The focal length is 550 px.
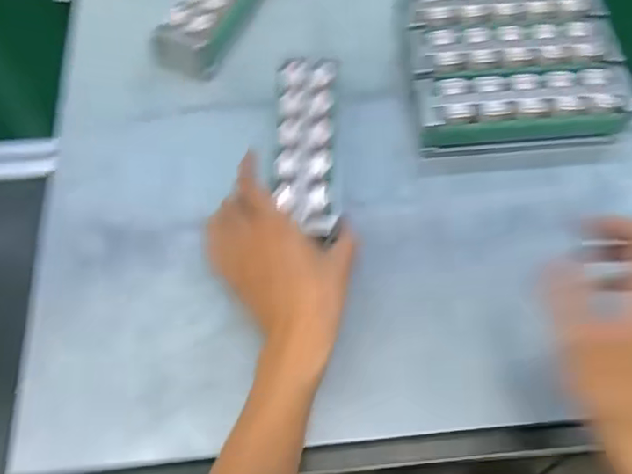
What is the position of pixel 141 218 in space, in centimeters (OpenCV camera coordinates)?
(-15.5, -1.6, 49.4)

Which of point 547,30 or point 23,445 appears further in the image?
point 547,30

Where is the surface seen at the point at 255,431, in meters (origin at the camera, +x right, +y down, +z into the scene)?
(-0.039, 0.126, 0.353)

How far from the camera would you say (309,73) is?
0.511 meters

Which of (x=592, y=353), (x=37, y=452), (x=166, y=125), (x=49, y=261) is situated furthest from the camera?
(x=166, y=125)

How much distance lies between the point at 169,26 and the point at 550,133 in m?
0.381

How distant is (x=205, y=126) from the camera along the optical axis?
53.3 centimetres

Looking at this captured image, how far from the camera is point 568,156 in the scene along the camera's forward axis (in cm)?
50.9

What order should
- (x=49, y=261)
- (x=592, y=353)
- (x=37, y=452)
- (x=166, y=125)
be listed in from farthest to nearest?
(x=166, y=125) → (x=49, y=261) → (x=37, y=452) → (x=592, y=353)

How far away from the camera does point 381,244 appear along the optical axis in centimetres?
46.4

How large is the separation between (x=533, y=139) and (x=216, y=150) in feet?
0.961

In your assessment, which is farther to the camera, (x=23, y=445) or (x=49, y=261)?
(x=49, y=261)

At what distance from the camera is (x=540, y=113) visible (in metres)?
0.500

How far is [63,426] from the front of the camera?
1.308ft

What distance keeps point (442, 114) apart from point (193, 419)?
33.0cm

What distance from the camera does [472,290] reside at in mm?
454

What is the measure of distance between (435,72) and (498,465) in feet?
2.515

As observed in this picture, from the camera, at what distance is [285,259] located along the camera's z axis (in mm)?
402

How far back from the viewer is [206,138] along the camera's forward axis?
52.9 cm

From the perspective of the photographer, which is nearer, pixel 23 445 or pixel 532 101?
pixel 23 445

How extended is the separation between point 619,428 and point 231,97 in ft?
1.419

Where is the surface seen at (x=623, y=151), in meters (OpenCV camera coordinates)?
(0.288, -0.079, 0.515)

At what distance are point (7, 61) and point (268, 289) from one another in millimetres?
702
